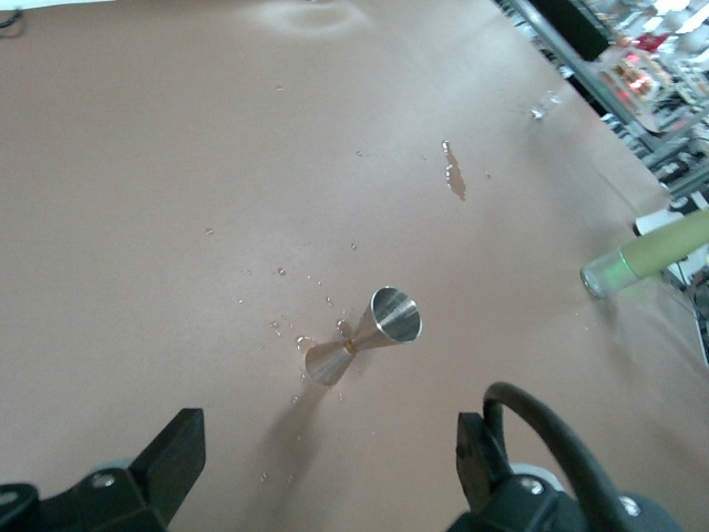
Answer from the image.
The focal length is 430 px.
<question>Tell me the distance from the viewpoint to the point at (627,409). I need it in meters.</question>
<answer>0.686 meters</answer>
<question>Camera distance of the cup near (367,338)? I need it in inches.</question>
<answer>13.4 inches</answer>
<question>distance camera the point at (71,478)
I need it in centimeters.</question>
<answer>26.9 centimeters</answer>
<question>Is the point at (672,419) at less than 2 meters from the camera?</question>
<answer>yes</answer>
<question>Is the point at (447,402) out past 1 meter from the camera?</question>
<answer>no</answer>
